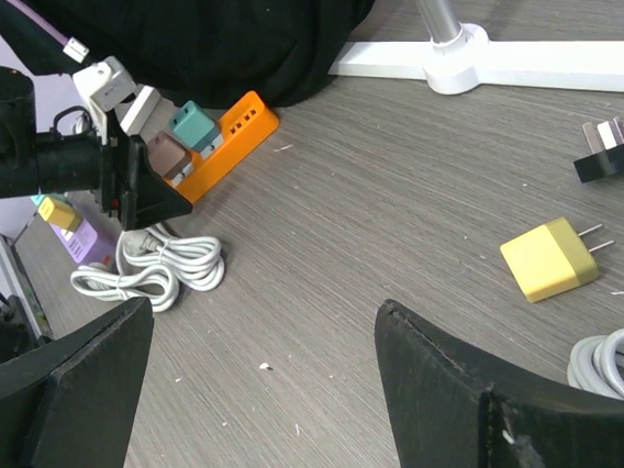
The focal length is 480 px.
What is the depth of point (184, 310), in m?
0.515
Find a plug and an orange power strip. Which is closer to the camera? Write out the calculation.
Plug: at (548, 257), depth ≈ 30.1 cm
Orange power strip: at (247, 122), depth ≈ 53.6 cm
Compare the depths: 30.1 < 53.6
Closer: plug
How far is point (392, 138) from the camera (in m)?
0.445
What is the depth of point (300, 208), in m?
0.478
